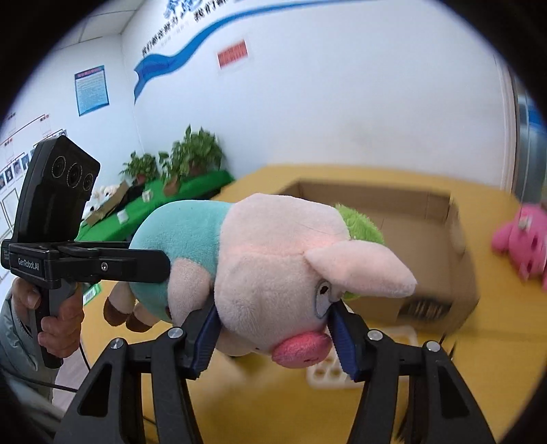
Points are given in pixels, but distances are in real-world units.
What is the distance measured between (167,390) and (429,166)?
1071 mm

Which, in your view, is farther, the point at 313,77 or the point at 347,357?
the point at 313,77

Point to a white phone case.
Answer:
[341,372]

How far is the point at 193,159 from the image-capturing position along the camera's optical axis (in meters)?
1.210

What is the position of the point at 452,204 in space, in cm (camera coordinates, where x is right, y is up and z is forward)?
(41.5, 7.6, 35.6)

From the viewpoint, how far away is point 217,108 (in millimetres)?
1152

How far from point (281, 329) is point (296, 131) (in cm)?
108.9

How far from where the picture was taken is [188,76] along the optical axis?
108.8cm

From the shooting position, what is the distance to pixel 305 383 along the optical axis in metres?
0.220

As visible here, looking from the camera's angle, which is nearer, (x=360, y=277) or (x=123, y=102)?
(x=360, y=277)

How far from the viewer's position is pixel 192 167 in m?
1.259

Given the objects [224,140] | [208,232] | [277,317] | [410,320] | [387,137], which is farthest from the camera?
[224,140]

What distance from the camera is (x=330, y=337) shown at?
0.326 feet

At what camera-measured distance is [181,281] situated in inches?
4.14

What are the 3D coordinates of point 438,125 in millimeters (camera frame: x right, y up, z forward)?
(705, 481, 603)

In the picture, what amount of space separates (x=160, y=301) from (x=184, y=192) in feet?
3.904

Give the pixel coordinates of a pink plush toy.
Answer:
(523, 239)

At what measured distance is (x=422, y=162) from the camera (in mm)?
739

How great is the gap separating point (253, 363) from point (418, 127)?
1.017 metres
